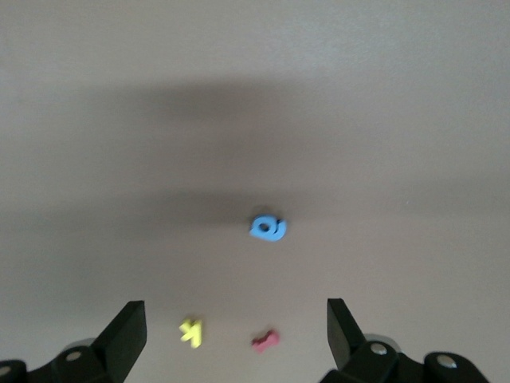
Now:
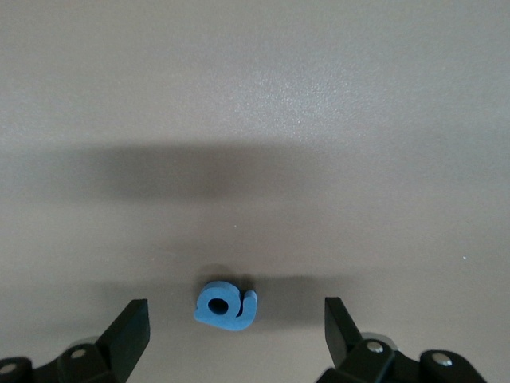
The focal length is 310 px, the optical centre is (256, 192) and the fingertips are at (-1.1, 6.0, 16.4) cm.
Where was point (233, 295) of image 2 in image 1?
[272, 221]
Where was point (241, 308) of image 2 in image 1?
[276, 228]
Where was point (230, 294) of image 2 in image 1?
[271, 221]
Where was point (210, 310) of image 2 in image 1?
[259, 230]
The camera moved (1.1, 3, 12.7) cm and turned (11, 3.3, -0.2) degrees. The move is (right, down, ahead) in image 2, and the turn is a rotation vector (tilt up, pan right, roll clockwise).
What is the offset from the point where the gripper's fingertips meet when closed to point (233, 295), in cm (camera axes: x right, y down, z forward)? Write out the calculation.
In image 1: (272, 221)
Lens distortion: small
Without the rotation = (272, 221) rotated by (-11, -3.3, 0.2) degrees = (254, 283)
Parallax in x = 254 - 233 = 21 px
Pixels from centre = 254 - 256 = -2 px
Depth = (focal length * move right - pixels from centre * move ahead) / parallax = (310 * 1.1 - (-2) * 12.7) / 21 = (341 - (-25.4)) / 21 = 366.4 / 21 = 17.4 cm
Right of the camera = (x - centre x) * depth / focal length = (233 - 256) * 17.4 / 310 = -1.3 cm
Down from the camera = (y - centre y) * depth / focal length = (295 - 192) * 17.4 / 310 = 5.8 cm
Offset = (right, down, depth) - fingertips = (-1.3, 5.8, 17.4) - (-1.1, 6.0, 16.4) = (-0.2, -0.2, 1.0) cm
Between the fingers? maybe
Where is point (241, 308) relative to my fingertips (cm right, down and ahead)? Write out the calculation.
In image 1: (276, 228)
Lens distortion: small
Without the rotation = (276, 228) rotated by (-11, -3.3, 0.2) degrees = (258, 290)
Parallax in y = 290 - 308 = -18 px
Pixels from centre = 290 - 192 = 98 px
Depth = (focal length * move down - pixels from centre * move ahead) / parallax = (310 * 3 - 98 * 12.7) / (-18) = (930 - 1244.6) / (-18) = -314.6 / (-18) = 17.5 cm
Right of the camera = (x - centre x) * depth / focal length = (241 - 256) * 17.5 / 310 = -0.8 cm
Down from the camera = (y - centre y) * depth / focal length = (308 - 192) * 17.5 / 310 = 6.5 cm
Offset = (right, down, depth) - fingertips = (-0.8, 6.5, 17.5) - (-1.1, 6.0, 16.4) = (0.3, 0.5, 1.1) cm
Between the fingers? maybe
